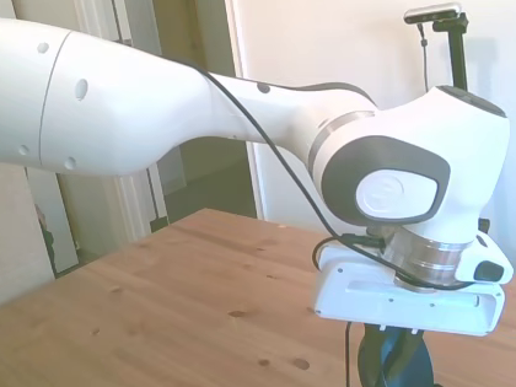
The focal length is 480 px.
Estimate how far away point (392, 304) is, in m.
0.496
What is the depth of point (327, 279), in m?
0.485
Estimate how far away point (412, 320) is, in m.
0.503
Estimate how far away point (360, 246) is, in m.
0.488
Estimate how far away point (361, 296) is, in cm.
49.3
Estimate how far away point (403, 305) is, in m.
0.497
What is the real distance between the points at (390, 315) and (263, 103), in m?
0.254
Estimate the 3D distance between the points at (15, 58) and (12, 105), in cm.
3.1
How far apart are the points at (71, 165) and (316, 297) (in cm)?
27.6
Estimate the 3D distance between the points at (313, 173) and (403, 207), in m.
0.081
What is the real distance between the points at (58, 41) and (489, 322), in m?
0.484
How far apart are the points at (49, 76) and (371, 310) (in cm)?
37.2
